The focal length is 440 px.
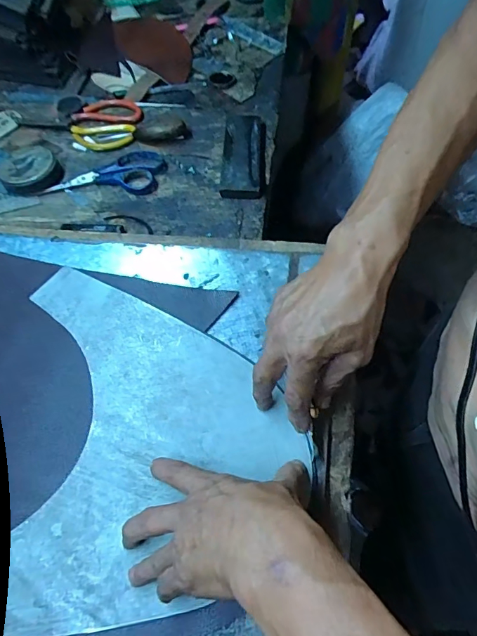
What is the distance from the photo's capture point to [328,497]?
37.3 centimetres

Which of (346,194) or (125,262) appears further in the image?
(346,194)

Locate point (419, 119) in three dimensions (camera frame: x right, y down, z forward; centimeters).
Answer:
(13.8, -15.2, 33.1)

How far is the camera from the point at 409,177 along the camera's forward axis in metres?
0.32

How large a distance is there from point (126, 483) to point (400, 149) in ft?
1.16

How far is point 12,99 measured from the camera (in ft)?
2.34

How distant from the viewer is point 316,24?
0.88 metres

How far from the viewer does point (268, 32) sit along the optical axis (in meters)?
0.77

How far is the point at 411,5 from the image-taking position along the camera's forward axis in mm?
1371

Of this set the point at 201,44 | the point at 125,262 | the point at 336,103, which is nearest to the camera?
the point at 125,262

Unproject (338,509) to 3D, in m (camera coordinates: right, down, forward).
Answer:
(0.083, 0.159, 0.370)

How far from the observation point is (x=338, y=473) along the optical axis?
38.1cm

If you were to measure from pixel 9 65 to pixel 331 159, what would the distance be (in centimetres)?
70.0

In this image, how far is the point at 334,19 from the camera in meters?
0.92

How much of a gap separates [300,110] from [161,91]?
0.65m

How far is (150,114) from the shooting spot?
659 millimetres

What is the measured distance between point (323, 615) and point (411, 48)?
171.2 centimetres

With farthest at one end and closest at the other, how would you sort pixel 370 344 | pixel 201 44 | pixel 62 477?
pixel 201 44 → pixel 62 477 → pixel 370 344

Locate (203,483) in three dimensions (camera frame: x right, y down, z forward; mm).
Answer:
(-25, 118, 321)

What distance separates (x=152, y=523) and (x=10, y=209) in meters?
0.46

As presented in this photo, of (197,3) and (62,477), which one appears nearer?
(62,477)

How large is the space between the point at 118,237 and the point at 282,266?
0.20 meters

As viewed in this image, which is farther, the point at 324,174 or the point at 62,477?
the point at 324,174
